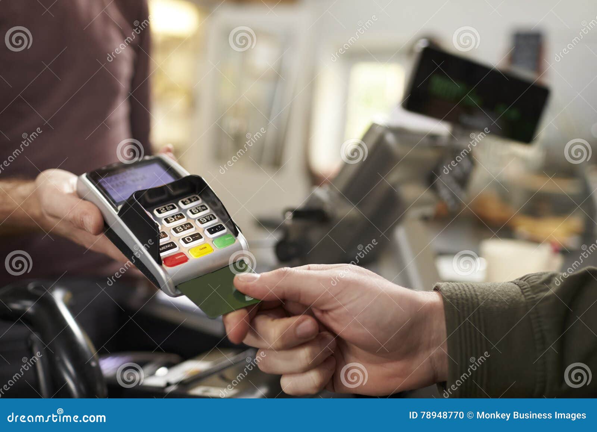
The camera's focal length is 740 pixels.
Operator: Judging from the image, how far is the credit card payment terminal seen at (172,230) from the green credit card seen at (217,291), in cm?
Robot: 6 cm
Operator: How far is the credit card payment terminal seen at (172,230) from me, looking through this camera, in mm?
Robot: 565 mm
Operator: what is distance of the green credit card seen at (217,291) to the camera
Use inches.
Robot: 22 in
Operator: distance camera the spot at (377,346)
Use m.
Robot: 0.60 m
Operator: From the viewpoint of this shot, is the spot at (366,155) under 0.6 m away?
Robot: no
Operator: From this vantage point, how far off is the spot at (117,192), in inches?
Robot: 23 in
